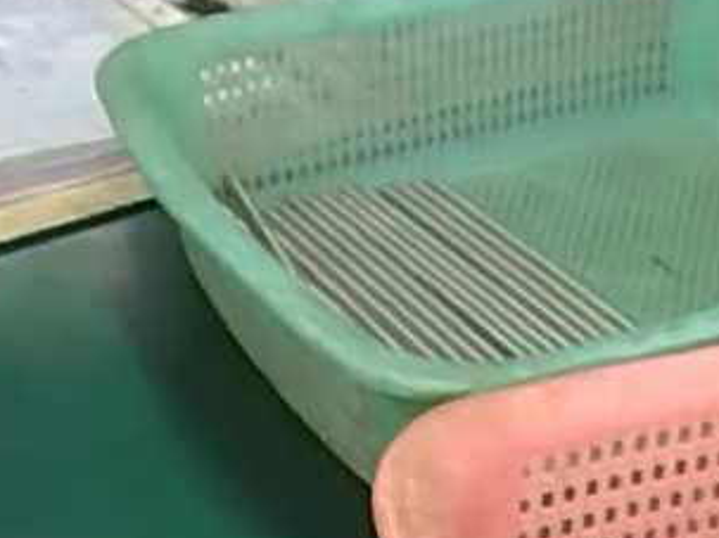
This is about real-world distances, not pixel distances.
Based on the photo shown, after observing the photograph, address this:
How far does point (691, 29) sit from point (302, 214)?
0.585ft

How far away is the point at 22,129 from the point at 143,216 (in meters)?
0.063

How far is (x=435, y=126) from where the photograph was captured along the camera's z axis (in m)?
0.531

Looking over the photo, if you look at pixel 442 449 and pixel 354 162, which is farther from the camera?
pixel 354 162

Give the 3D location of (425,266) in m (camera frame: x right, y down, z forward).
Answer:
(0.023, -0.001, 0.477)

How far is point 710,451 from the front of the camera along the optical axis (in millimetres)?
332

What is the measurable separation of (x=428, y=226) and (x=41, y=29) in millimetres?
220

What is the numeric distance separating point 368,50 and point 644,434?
0.734 ft

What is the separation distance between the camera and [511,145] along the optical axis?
21.82 inches

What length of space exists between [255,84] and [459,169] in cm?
9.9

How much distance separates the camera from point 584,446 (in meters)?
0.317

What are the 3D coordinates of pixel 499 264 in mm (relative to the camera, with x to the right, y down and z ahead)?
(49, -2, 482)

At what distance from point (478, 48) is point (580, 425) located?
238 mm

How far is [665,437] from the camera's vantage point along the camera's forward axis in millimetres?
325

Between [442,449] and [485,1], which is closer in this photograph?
[442,449]

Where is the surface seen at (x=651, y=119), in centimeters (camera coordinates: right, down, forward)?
(12.2, -6.2, 57.2)

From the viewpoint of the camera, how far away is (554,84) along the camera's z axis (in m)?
0.548

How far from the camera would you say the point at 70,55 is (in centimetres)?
56.2

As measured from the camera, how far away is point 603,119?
56.8cm

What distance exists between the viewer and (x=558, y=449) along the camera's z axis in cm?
31.4
